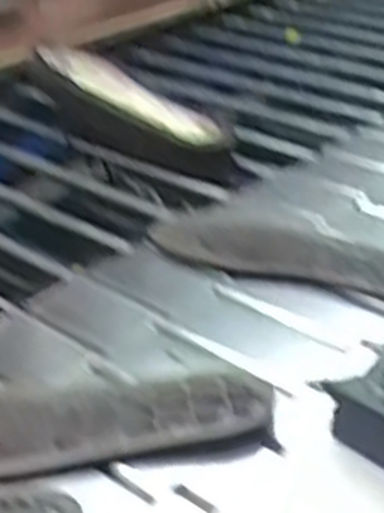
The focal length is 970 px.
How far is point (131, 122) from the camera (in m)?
0.972
